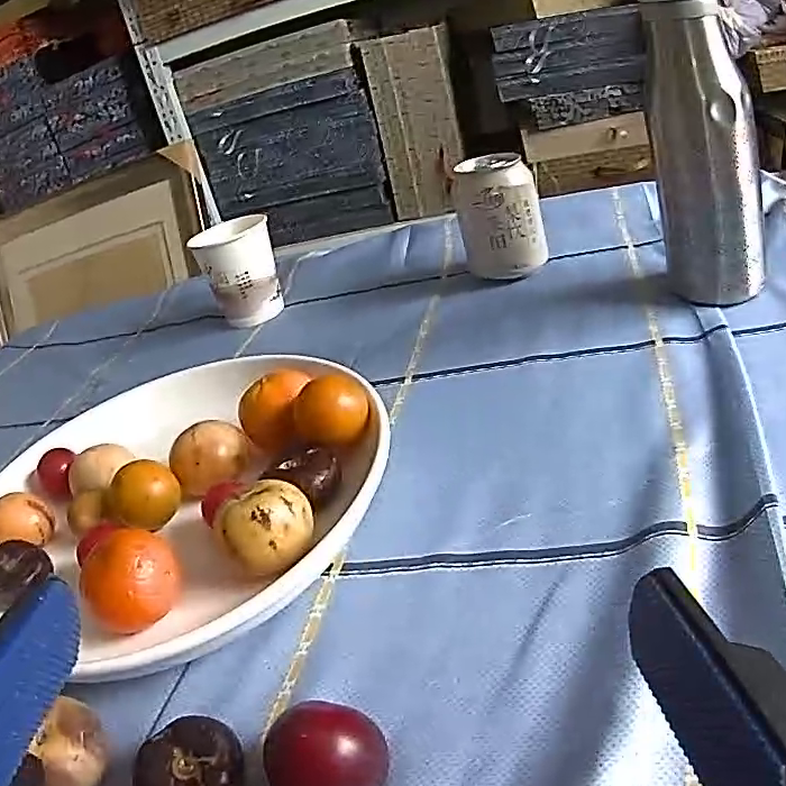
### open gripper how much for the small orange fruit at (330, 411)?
Looks like 0.038 meters.

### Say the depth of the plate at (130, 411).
0.444 meters or so.

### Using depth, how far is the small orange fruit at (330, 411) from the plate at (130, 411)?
0.174 meters

